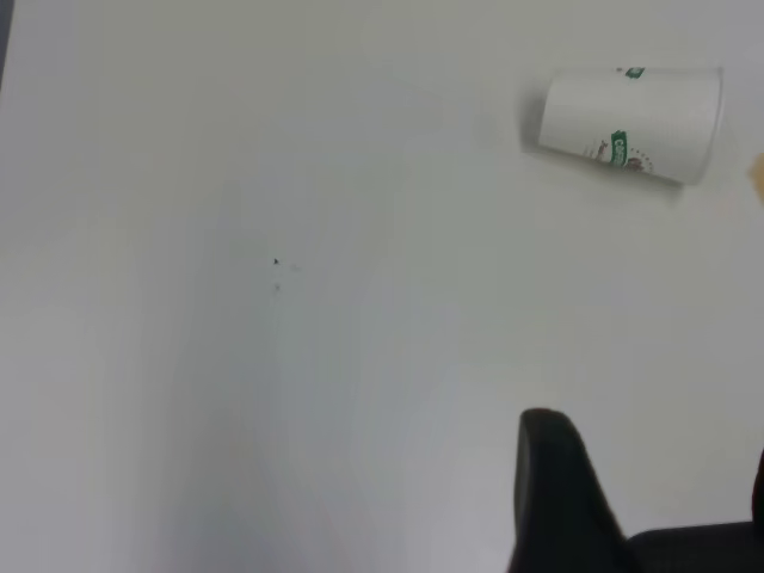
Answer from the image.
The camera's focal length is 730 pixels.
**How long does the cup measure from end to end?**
Around 0.120 m, longest side.

